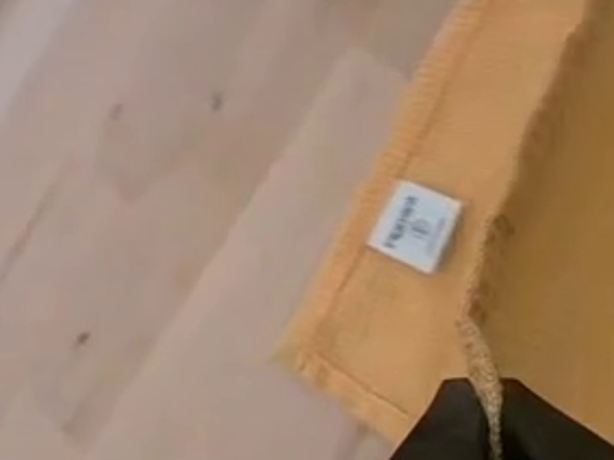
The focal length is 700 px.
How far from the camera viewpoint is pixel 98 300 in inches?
12.47

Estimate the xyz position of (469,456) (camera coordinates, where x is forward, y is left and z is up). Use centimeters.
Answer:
(7.4, -1.8, -2.5)

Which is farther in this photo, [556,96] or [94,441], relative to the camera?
[94,441]

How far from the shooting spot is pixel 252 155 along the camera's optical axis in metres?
0.29

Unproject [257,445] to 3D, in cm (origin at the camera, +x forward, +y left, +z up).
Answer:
(26.6, 1.8, -8.2)

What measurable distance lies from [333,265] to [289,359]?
1.54 inches

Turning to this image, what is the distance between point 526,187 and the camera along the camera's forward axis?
0.751 ft

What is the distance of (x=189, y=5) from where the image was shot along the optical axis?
12.85 inches

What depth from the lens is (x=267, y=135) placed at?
0.959 feet

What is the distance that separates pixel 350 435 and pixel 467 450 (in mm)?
179

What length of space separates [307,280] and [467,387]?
0.17 meters

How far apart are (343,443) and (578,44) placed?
0.524 feet

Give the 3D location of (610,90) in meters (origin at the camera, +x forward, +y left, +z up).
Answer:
(0.224, -0.100, 0.046)

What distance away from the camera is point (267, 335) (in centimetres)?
27.3

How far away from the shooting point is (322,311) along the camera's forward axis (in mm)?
262

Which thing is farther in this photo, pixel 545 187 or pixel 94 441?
pixel 94 441

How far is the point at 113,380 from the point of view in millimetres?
304

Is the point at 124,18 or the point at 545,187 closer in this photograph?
the point at 545,187

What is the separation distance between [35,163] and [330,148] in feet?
0.50

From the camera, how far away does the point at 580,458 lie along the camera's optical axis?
0.233 feet

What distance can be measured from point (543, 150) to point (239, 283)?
0.13m
